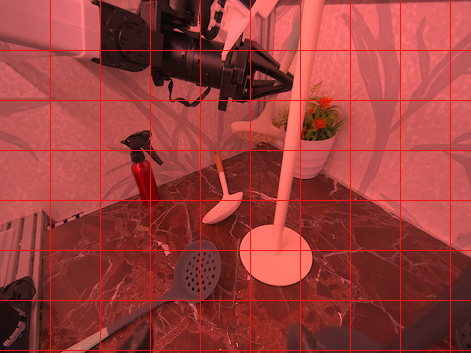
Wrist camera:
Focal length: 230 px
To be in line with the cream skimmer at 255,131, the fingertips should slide 2.6 in right.
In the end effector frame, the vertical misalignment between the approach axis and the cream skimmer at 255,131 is 0.4 in up.
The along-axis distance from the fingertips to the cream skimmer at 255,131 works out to 14.5 in.
